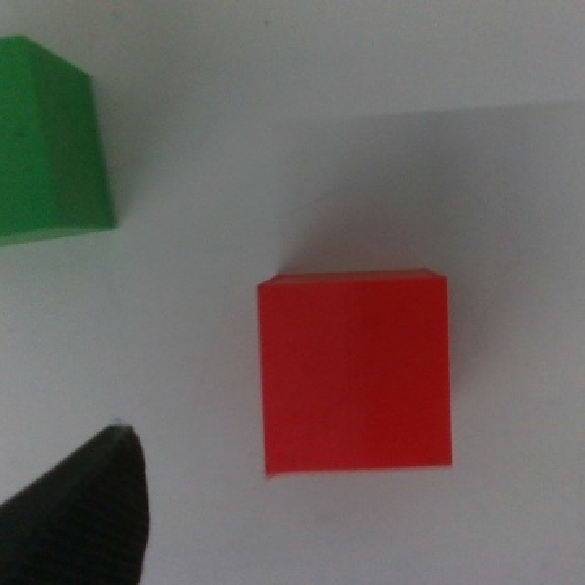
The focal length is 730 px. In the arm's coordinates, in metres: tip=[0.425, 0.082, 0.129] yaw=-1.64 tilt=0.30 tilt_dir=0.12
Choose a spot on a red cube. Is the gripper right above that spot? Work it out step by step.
Red cube: pixel (355, 368)
Going straight down, the gripper lands at: (370, 400)
Error right in the picture ≈ -0.005 m
Error up in the picture ≈ 0.009 m
Picture right, in the arm's axes = (cos(yaw), sin(yaw)) = (cos(-1.64), sin(-1.64)) = (-0.069, -0.998)
Picture up, in the arm's axes = (-sin(yaw), cos(yaw)) = (0.998, -0.069)
Move = error right × picture right + error up × picture up = -0.005 × (-0.069, -0.998) + 0.009 × (0.998, -0.069) = (0.009, 0.004) m
Goal = tip + move = (0.425, 0.082) + (0.009, 0.004) = (0.434, 0.086) m
Distance to move = √(0.009² + 0.004²) = 0.010 m
Lined up (within 0.02 m)? 0.010 < 0.02, so yes
